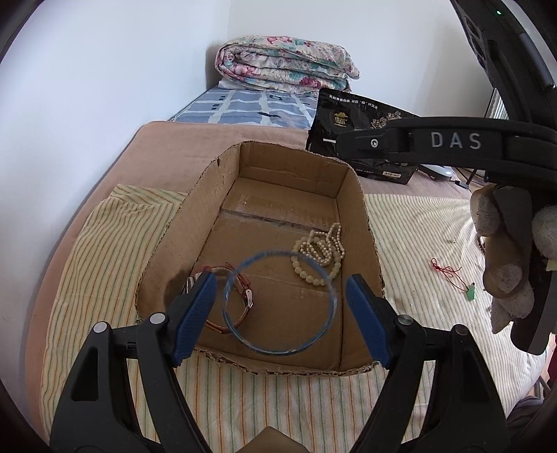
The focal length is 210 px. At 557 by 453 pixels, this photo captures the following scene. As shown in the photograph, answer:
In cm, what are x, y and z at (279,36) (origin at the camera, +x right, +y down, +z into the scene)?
(0.1, -91.4, 78.2)

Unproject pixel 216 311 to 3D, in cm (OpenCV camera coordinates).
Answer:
(-5.6, 8.1, 17.3)

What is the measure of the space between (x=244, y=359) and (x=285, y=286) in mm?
84

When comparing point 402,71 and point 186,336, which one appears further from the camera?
point 402,71

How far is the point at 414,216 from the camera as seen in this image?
32.7cm

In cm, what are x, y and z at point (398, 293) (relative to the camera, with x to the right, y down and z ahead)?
(14.0, 8.7, 21.4)

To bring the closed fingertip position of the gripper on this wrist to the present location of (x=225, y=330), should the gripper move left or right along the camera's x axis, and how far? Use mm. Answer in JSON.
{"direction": "left", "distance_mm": 45}

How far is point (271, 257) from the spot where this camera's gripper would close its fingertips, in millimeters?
96

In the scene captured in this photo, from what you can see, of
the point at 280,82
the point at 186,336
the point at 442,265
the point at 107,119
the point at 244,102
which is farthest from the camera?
the point at 280,82

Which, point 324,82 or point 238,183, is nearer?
point 238,183

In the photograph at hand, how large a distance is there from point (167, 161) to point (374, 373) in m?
0.43

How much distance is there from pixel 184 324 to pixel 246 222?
191mm

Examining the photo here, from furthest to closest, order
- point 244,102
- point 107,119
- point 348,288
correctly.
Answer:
point 244,102, point 107,119, point 348,288

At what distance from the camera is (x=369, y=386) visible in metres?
0.14

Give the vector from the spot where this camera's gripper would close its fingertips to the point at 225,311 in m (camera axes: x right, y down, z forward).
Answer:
(-0.046, 0.043, 0.038)

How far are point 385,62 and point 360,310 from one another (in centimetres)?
183.2

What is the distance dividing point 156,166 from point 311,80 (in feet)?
3.13

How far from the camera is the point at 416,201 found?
363 mm

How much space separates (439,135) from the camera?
59 mm

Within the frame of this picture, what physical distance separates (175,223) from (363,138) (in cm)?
15.8

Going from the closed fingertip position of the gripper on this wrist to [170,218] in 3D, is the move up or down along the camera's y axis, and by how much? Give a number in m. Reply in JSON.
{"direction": "up", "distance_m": 0.037}

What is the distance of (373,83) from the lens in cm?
131.3

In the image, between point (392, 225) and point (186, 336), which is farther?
point (392, 225)

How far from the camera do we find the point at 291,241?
0.804 feet

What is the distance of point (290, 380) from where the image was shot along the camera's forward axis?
142 millimetres

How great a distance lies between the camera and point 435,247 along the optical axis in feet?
0.91

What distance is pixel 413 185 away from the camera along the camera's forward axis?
0.42 m
